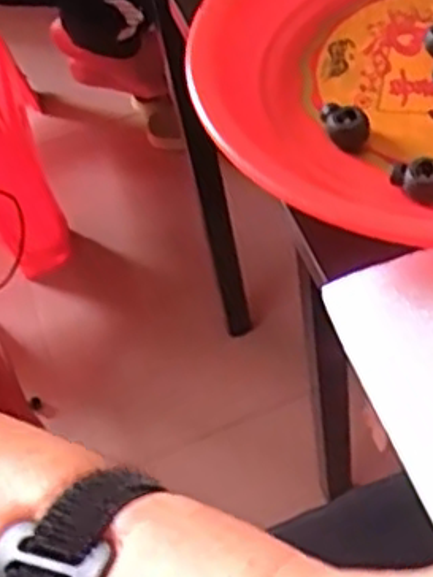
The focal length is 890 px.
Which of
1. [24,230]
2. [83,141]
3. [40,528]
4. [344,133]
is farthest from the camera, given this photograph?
[83,141]

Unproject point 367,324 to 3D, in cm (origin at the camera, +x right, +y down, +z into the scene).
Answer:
(5.3, 1.2, 31.0)

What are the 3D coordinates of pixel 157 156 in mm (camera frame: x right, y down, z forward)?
(-92, -210, 1411)

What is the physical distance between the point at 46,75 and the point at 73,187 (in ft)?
0.629

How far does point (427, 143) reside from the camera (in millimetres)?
360

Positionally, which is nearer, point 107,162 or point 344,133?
point 344,133

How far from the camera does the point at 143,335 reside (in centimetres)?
124.1

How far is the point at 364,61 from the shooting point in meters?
0.394

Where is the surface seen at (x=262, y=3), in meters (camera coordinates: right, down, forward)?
(0.021, -0.135, 0.413)

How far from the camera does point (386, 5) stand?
0.419 m

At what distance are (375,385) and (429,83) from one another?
153 millimetres

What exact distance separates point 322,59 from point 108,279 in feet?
2.929

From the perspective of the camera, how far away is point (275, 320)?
1.187 m

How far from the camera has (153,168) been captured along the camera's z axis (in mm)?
1425

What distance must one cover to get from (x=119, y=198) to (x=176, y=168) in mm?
111

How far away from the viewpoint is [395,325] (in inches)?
12.10

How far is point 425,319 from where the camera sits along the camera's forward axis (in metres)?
0.306

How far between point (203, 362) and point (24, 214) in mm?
315

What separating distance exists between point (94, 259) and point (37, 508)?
103.6cm

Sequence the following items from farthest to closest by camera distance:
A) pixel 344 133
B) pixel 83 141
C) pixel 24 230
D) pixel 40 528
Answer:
pixel 83 141, pixel 24 230, pixel 344 133, pixel 40 528

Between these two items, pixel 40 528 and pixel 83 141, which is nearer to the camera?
pixel 40 528

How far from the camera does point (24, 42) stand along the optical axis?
1406 mm
